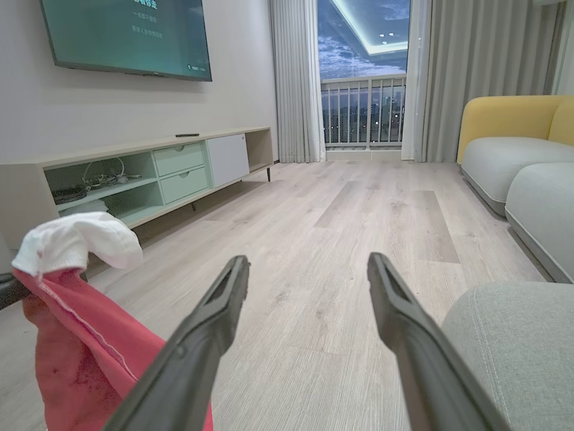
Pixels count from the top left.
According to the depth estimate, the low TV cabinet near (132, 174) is 1.6 m from the camera.
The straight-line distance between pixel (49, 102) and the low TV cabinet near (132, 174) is 0.5 m.
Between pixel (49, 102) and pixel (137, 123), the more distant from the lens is pixel (137, 123).
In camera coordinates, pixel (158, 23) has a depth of 1.8 m.
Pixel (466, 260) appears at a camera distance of 1.2 m.
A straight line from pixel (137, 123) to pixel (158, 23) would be 0.6 m long.
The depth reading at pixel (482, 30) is 2.8 m.
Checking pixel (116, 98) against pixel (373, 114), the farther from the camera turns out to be pixel (373, 114).
